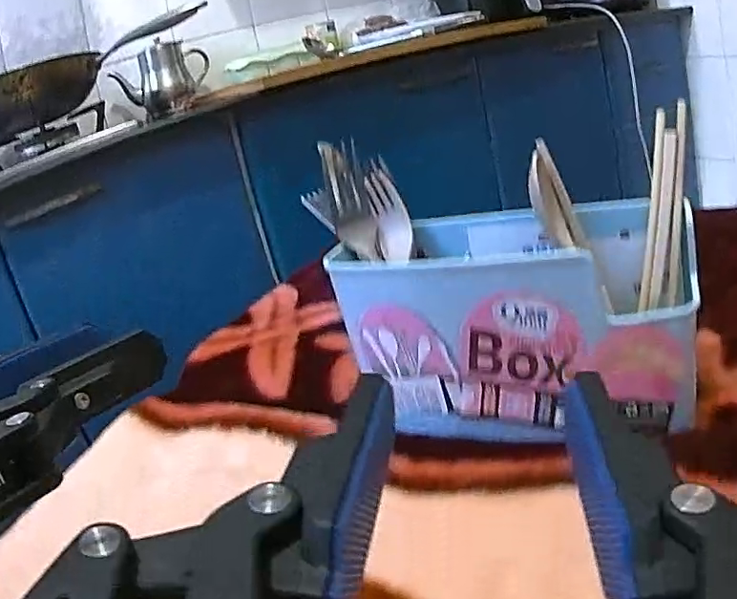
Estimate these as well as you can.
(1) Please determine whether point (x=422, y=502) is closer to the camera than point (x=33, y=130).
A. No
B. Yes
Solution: B
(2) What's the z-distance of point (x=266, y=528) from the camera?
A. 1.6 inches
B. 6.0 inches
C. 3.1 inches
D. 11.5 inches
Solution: C
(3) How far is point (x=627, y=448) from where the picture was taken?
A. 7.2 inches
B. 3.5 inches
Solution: B
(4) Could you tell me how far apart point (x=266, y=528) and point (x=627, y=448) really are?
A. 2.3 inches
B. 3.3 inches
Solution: A
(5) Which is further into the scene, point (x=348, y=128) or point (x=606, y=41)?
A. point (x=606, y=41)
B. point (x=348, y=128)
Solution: A
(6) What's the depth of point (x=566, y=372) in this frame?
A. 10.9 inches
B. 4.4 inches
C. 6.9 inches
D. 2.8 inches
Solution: A
